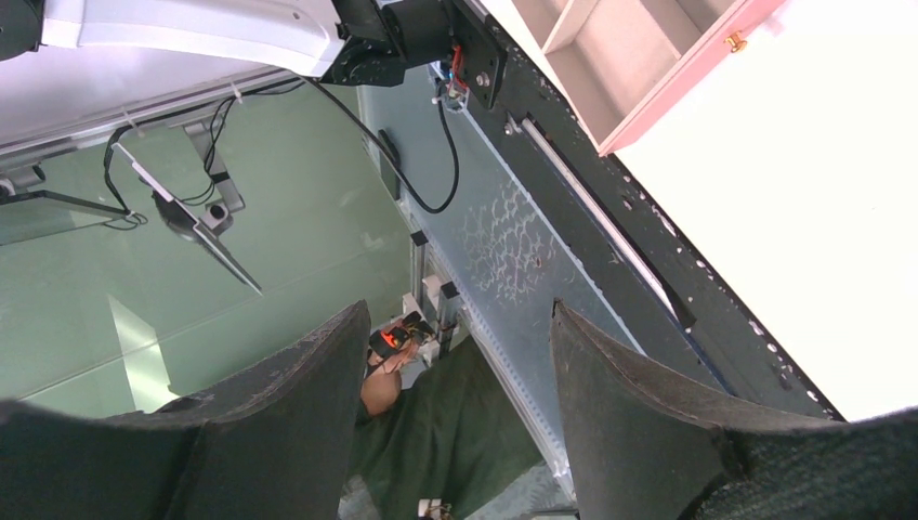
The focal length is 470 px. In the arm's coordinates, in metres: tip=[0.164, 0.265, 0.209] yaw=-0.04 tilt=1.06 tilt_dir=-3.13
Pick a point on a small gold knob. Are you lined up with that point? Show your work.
Small gold knob: pixel (734, 40)
Going straight down, the gripper lands at: (848, 123)
Offset right in the picture ≈ -0.059 m
Offset up in the picture ≈ 0.015 m
Picture right, in the arm's axes = (cos(yaw), sin(yaw)) = (cos(-0.04), sin(-0.04)) = (0.999, -0.040)
Picture up, in the arm's axes = (-sin(yaw), cos(yaw)) = (0.040, 0.999)
Move = offset right × picture right + offset up × picture up = -0.059 × (0.999, -0.040) + 0.015 × (0.040, 0.999) = (-0.058, 0.017) m
New position = tip + move = (0.164, 0.265) + (-0.058, 0.017) = (0.106, 0.282) m
Distance to move = √((-0.058)² + 0.017²) = 0.060 m
Lined up (within 0.02 m)? 0.060 ≥ 0.02, so no
